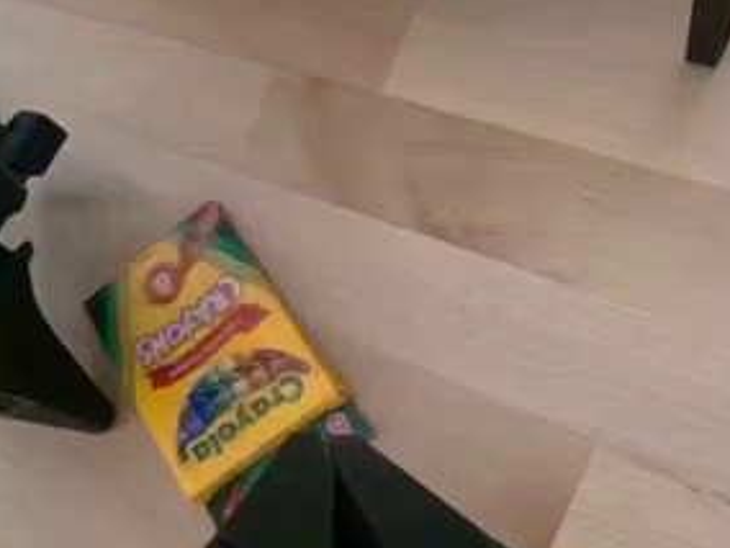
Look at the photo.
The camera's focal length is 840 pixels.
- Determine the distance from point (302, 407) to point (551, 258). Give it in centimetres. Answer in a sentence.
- I'd say 10.2 centimeters.
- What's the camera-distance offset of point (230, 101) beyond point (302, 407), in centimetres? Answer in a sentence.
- It's 6.5 centimeters deeper.
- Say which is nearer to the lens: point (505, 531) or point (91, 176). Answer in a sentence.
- The closer one is point (505, 531).
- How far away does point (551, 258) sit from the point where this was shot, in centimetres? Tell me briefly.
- 30.4 centimeters, roughly.
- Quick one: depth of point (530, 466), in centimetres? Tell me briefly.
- Somewhere near 28.6 centimeters.
